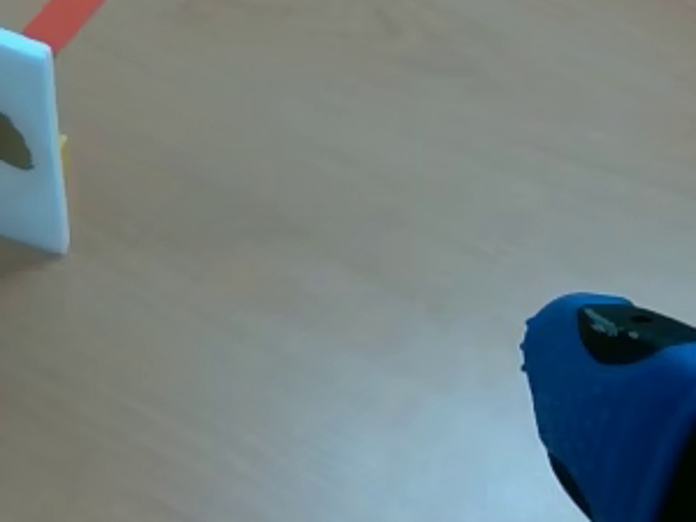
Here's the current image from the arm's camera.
<question>I'd like the distance from the camera to point column 309, row 254. Roughly is fine. Reply in plain English.</question>
<answer>Roughly 34 cm from the viewpoint.</answer>
<question>Compute the depth of point column 314, row 462 in camera coordinates. Roughly is fine. Reply in plain English.</question>
<answer>Roughly 30 cm.</answer>
<question>Quick one: point column 687, row 511 nearer the lens than point column 374, row 435? Write 1 for yes and 0 for no.</question>
<answer>1</answer>
<question>Which is the more faraway one, point column 525, row 465 or point column 265, row 24? Reply in plain English.</question>
<answer>Probably point column 265, row 24.</answer>
<question>Camera-to-point column 15, row 177 range? Roughly is fine. Reply in plain English.</question>
<answer>Depth: 29 cm.</answer>
